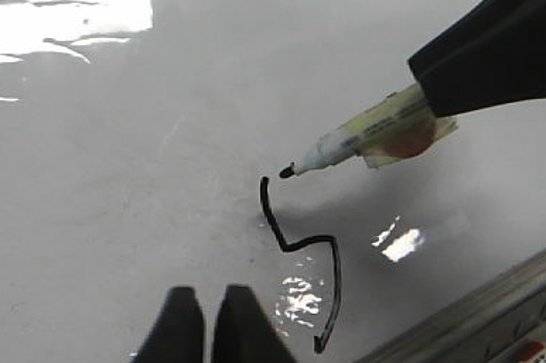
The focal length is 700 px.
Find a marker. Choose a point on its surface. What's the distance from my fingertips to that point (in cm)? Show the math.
Where the fingertips would meet: pixel (209, 336), depth ≈ 11.6 cm
Marker: pixel (401, 127), depth ≈ 32.0 cm
Forward = object depth − fingertip depth = 32.0 − 11.6 = 20.4 cm
Right of the fingertips ≈ 8.7 cm
Down from the fingertips ≈ -3.8 cm
Straight-line distance = √(forward² + right² + down²) = √(20.4² + 8.7² + (-3.8)²) = 22.5 cm
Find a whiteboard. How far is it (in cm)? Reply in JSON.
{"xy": [45, 50], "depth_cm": 32.4}
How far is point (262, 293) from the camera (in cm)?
33.6
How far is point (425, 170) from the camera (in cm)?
41.5
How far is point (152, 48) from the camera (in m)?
0.352
